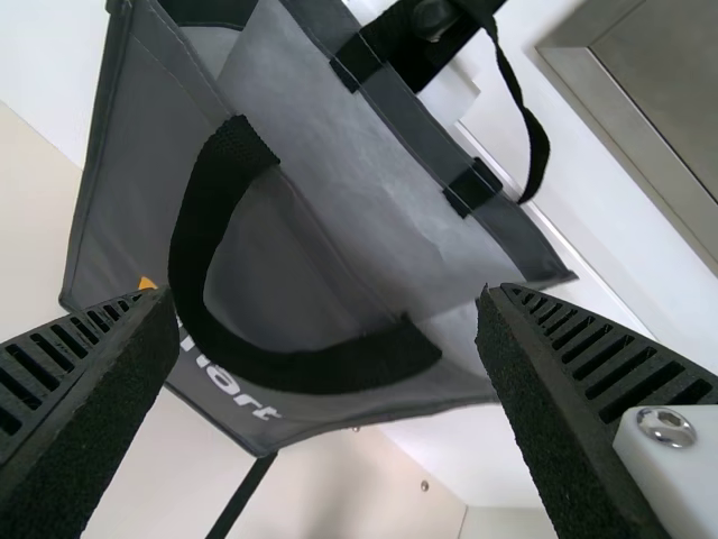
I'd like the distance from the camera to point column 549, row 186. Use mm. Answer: The depth is 447 mm.
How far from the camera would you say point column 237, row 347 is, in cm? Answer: It's 29 cm away.
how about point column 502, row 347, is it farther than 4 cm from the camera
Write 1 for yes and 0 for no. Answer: 1
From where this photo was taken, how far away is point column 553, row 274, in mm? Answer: 301 mm.
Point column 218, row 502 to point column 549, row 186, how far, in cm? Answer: 49 cm
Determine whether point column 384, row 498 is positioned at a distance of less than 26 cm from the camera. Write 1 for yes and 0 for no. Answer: 0
